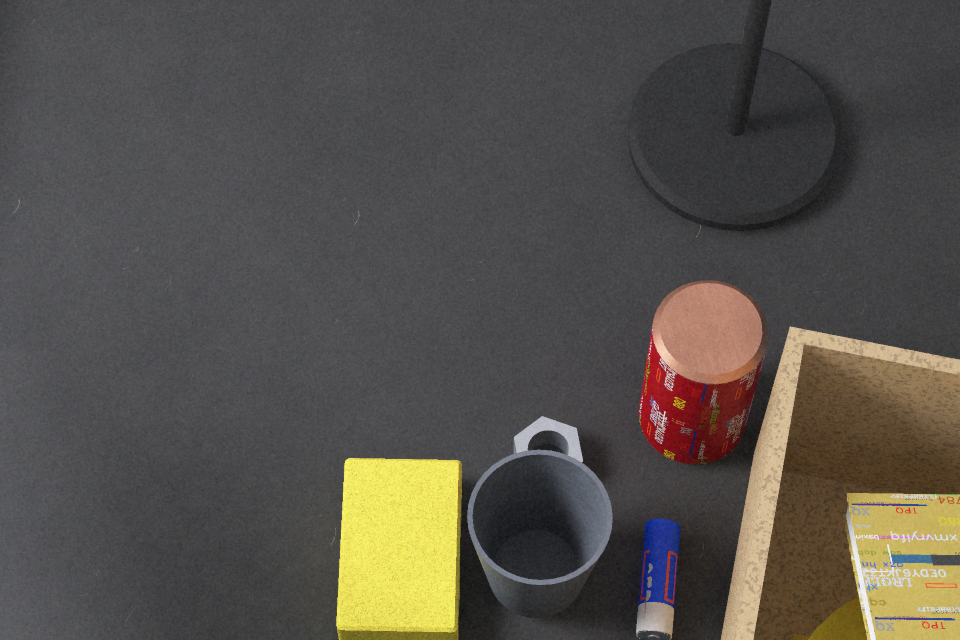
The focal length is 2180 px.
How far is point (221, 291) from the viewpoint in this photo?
54.30 inches

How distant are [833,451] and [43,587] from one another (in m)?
0.47

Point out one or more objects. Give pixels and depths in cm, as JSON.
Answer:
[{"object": "battery", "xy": [658, 580], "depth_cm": 126.9}]

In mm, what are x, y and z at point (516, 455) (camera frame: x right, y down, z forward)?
(21, 77, 1232)

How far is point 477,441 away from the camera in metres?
1.33

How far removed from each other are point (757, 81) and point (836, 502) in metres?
0.29

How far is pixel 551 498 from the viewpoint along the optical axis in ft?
4.16

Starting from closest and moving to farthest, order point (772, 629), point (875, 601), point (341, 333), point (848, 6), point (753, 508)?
point (875, 601)
point (753, 508)
point (772, 629)
point (341, 333)
point (848, 6)

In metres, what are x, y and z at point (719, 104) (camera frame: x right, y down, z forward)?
(0.157, -0.141, 1.423)

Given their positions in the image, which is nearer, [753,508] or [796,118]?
[753,508]

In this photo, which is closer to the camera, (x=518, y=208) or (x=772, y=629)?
(x=772, y=629)

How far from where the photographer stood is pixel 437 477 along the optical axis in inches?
50.61

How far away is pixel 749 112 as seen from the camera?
142.0 centimetres

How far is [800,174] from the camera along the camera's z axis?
1.40m

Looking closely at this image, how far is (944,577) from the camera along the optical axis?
1.12 metres

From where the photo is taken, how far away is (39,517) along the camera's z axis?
1309 mm

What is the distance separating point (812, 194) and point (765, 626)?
0.952ft

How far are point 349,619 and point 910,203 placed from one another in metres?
0.46
